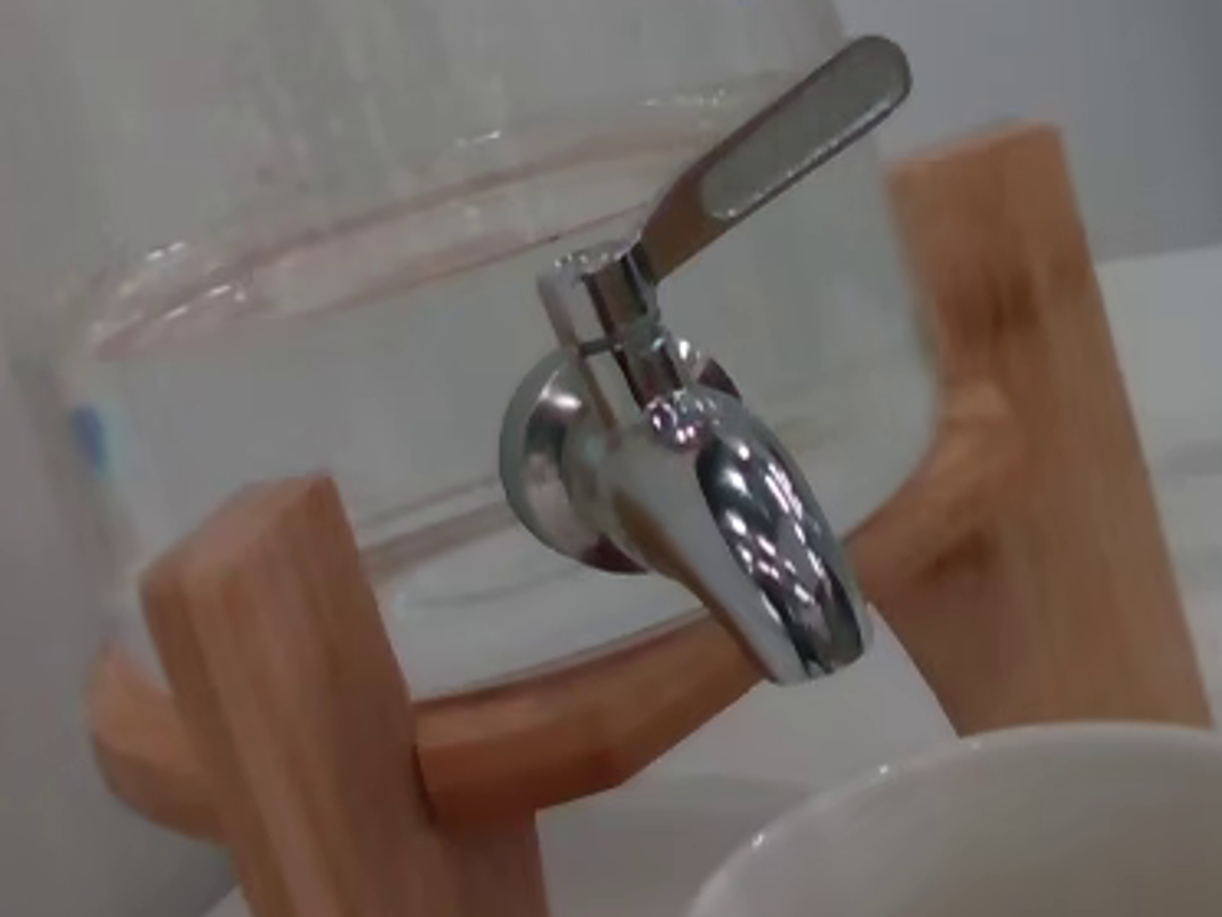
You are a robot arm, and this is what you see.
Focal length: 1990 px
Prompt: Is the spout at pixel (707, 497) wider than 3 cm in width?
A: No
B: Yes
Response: A

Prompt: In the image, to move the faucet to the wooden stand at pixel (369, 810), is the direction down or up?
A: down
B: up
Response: A

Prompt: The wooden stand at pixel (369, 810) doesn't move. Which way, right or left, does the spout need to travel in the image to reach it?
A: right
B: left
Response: B

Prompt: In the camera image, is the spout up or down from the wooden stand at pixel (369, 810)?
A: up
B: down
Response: A

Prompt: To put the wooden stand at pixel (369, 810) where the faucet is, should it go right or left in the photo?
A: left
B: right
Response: B

